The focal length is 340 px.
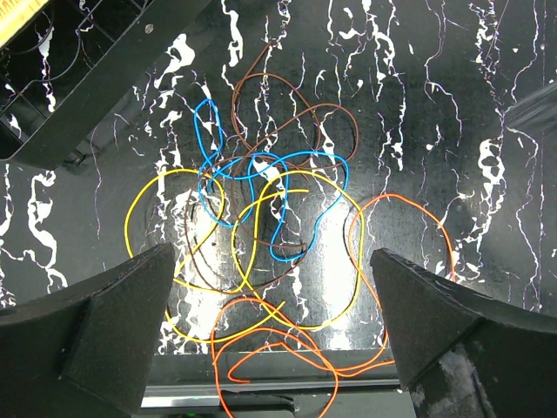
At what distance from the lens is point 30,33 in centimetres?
31.2

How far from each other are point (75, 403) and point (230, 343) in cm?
26.2

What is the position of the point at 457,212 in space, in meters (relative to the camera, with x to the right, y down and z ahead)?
(0.173, 0.000, 0.328)

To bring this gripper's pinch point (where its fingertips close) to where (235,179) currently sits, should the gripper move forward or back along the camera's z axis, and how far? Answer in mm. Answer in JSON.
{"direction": "forward", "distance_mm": 162}

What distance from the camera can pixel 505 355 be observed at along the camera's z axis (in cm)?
6.6

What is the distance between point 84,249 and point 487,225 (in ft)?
1.28

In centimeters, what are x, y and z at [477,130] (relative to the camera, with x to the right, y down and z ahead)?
(19.2, -8.0, 32.6)

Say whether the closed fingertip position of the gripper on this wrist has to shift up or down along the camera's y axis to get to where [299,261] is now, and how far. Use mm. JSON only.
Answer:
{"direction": "down", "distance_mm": 28}

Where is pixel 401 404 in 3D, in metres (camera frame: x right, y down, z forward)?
(0.120, 0.189, 0.331)

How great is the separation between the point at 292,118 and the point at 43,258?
10.56 inches

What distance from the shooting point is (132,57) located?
0.865 feet

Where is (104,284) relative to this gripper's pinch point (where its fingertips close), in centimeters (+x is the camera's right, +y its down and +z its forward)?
(-4.7, 0.1, -5.4)

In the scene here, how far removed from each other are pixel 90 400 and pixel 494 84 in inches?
15.38

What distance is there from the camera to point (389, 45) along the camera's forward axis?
32.1cm

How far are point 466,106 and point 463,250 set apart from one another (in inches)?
5.48

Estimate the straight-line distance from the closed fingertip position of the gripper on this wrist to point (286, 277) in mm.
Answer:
182

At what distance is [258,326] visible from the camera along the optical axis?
327 mm

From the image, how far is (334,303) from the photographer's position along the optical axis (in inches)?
12.90

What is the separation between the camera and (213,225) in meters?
0.32

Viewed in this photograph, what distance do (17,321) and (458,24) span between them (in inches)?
15.56

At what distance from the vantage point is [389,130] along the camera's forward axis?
0.32 metres

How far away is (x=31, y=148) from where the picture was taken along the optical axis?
25.6 centimetres
